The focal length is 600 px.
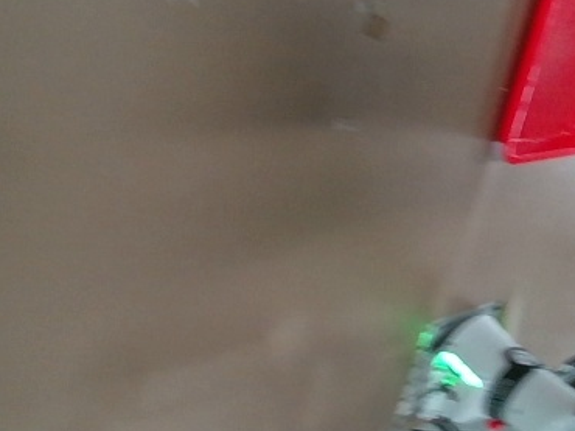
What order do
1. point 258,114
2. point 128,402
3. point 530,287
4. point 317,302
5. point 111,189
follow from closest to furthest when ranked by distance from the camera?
point 111,189, point 258,114, point 128,402, point 317,302, point 530,287

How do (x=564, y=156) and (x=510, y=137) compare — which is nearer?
(x=510, y=137)

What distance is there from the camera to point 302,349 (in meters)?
0.852

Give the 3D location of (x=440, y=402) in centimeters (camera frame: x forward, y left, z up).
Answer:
(105.6, -27.5, -33.4)

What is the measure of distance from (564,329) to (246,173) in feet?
3.482

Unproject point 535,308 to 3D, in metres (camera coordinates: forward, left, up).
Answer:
(1.235, -0.524, -0.197)

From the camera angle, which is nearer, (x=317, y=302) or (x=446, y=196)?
(x=317, y=302)

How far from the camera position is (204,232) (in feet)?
2.165

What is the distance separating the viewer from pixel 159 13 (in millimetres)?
523

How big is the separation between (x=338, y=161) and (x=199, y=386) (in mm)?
333

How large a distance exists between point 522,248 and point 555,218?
0.309 ft

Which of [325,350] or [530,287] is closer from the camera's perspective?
[325,350]

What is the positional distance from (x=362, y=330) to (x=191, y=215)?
39.3 centimetres

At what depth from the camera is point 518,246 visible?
107.3 centimetres

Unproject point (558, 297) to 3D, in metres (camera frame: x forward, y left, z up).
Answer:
(1.278, -0.595, -0.181)

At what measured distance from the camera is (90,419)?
69.3 cm

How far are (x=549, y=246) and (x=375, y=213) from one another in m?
0.523

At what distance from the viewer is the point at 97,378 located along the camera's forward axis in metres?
0.671

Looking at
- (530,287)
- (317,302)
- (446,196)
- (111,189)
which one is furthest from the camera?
(530,287)

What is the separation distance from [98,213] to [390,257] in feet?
1.455

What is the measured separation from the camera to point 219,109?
599 mm

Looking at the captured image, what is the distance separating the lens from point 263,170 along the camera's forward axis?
666 millimetres

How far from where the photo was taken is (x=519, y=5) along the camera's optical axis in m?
0.774
